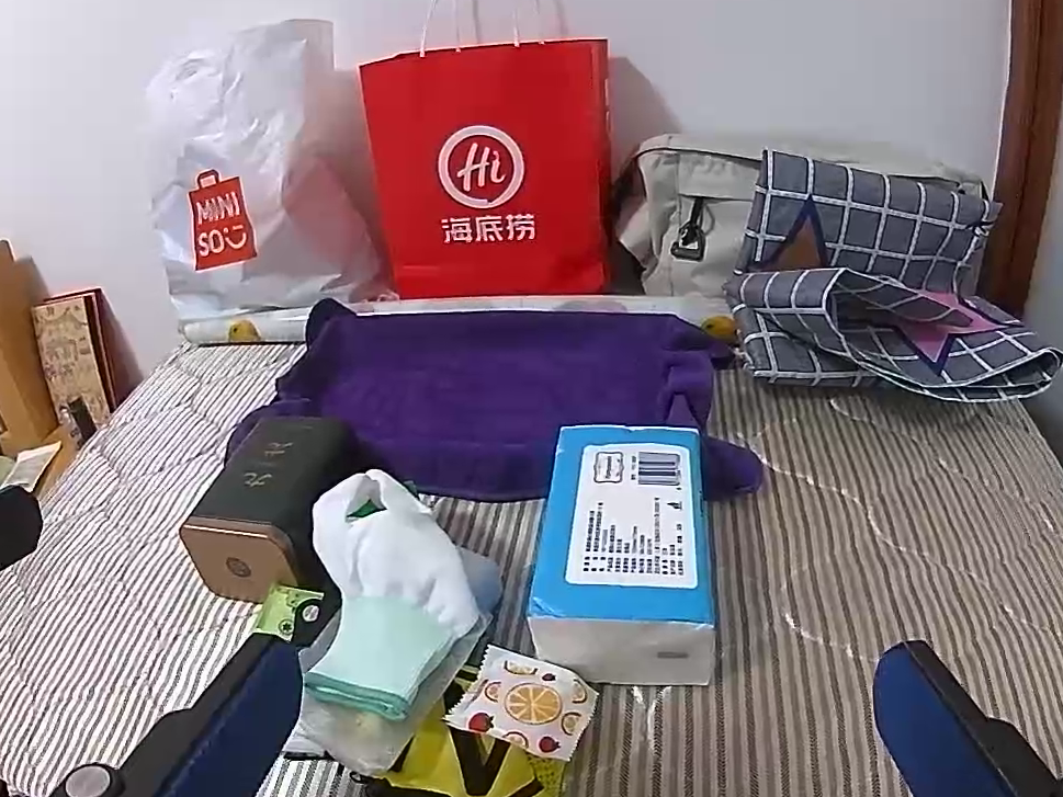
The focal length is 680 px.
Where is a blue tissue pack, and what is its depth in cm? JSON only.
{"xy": [620, 605], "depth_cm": 31.3}
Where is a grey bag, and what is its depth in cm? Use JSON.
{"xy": [687, 185], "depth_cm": 61.9}
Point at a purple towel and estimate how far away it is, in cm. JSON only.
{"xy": [462, 402], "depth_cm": 55.6}
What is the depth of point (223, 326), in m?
0.659
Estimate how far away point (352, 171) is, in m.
0.685
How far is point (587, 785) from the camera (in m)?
0.299
